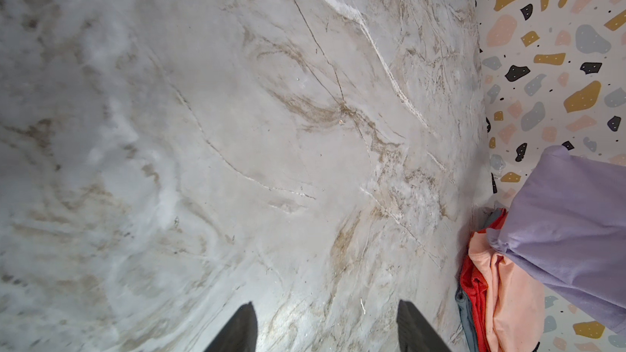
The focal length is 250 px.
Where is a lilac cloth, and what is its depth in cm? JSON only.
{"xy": [586, 206], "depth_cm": 38.5}
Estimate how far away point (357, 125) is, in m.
0.265
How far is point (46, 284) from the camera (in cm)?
11.6
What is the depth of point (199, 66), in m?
0.162
